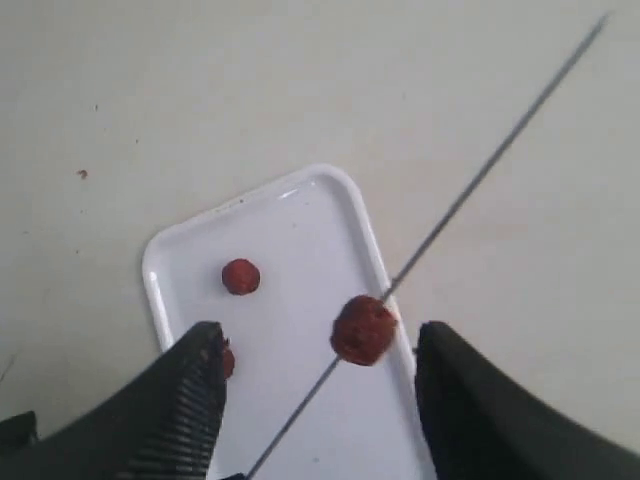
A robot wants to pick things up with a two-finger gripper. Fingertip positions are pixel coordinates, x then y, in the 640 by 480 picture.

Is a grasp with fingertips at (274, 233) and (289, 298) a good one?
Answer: No

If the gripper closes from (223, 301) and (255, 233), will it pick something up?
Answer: Yes

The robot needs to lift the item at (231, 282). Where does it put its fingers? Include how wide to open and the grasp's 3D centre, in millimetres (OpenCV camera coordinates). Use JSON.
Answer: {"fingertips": [[239, 243], [254, 306]], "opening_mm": 46, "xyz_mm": [-51, 38, 351]}

